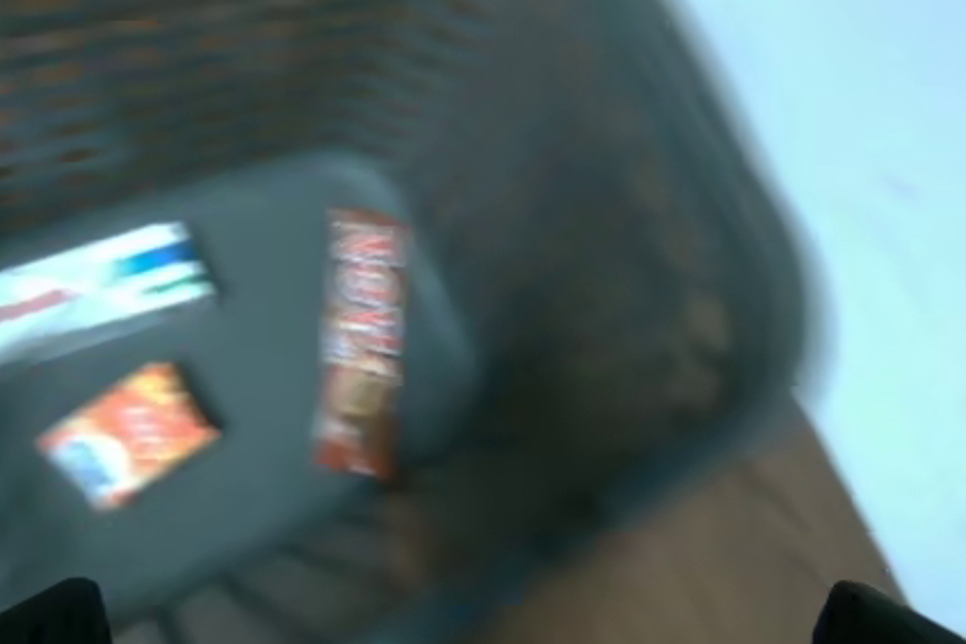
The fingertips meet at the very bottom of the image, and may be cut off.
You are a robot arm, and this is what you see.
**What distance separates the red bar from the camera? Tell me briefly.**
About 18.8 in.

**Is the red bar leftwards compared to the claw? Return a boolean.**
true

